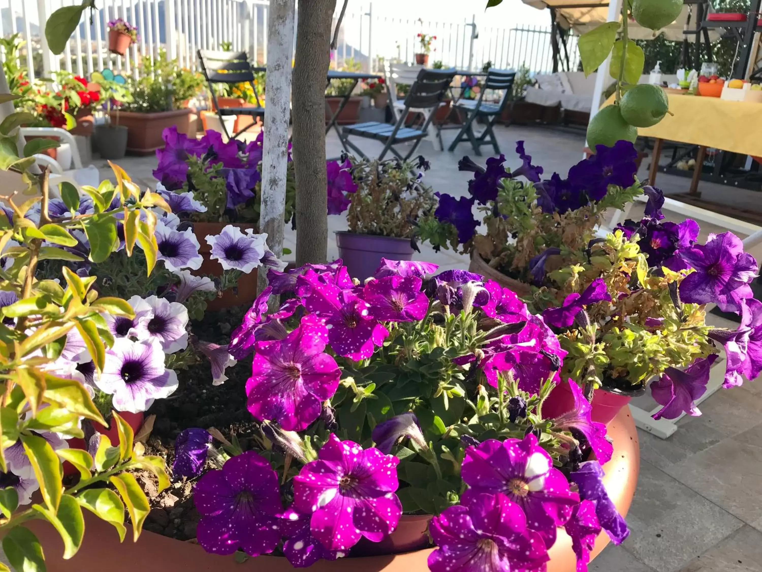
how far away is the black metal chair located at (414, 100) from the camera in this shot
Answer in cm. Roughly 475 centimetres.
gripper aperture needed for the green lime located at (644, 105)? Answer in cm. 6 centimetres wide.
Please report the distance between the lens and the potted plant located at (531, 211). Answer in cm. Close to 148 centimetres.
